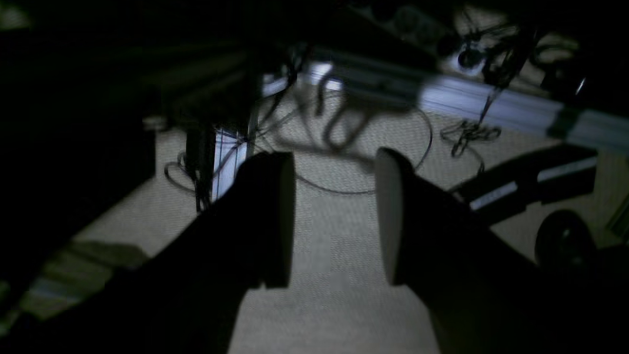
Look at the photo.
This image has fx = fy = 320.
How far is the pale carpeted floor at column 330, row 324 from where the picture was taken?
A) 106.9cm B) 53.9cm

A

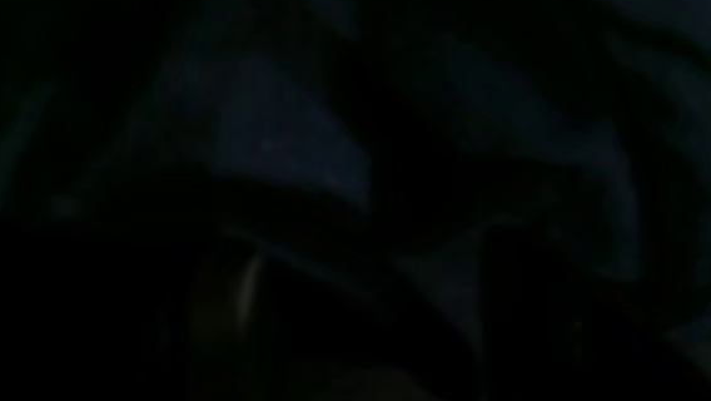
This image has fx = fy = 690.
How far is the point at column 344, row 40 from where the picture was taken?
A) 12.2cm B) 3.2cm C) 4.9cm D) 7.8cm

A

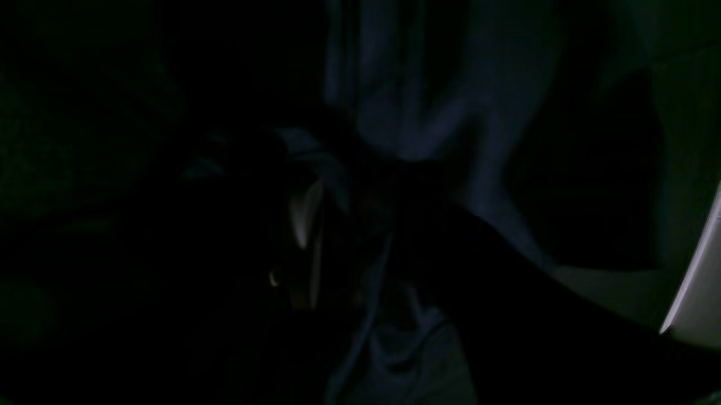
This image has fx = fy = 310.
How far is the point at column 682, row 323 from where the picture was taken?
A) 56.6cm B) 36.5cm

A

